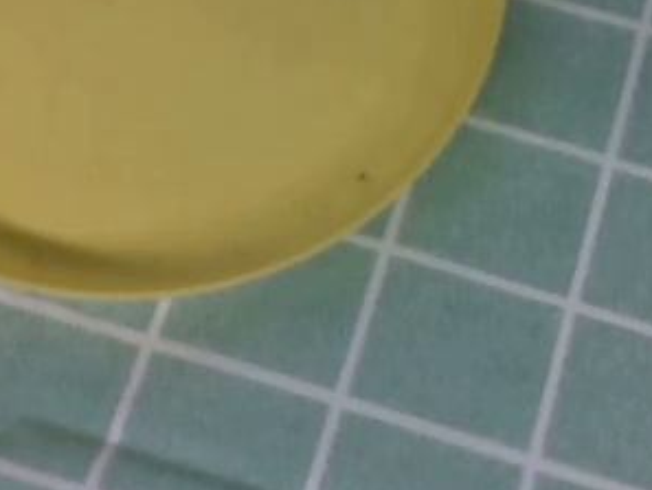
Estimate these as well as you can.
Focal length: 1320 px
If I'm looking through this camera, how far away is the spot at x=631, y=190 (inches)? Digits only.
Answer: 13.7
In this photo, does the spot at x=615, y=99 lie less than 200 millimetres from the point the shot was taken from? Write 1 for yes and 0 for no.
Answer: 0
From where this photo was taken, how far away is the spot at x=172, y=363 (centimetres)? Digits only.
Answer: 33.4
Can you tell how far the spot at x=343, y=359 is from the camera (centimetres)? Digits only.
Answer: 33.4
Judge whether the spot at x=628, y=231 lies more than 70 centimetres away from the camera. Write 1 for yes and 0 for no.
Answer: 0
